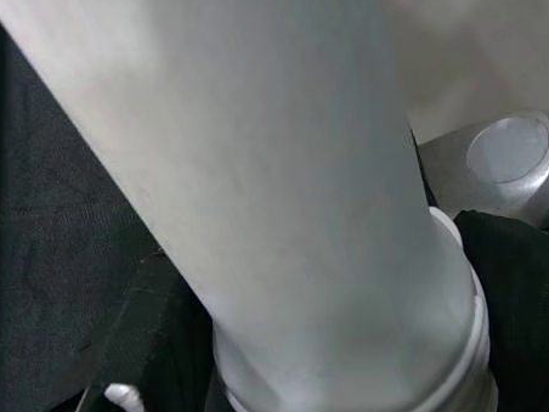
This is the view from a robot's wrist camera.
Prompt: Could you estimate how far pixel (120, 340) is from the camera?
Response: 0.066 m

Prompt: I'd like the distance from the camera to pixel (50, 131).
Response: 0.162 m

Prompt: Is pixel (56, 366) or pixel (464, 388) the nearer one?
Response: pixel (464, 388)

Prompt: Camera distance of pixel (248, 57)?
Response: 0.053 m

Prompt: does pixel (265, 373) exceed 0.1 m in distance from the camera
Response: no

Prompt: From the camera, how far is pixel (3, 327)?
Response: 0.140 m

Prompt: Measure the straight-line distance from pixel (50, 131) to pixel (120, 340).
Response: 0.117 m

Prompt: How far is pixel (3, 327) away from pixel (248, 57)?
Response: 0.122 m

